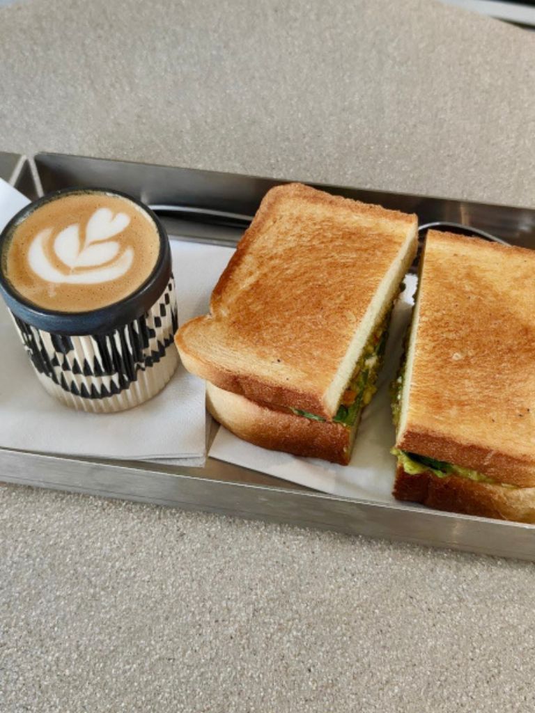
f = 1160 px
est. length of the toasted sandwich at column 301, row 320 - 0.12 meters
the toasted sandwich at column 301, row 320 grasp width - 0.08 meters
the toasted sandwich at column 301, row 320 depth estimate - 0.53 meters
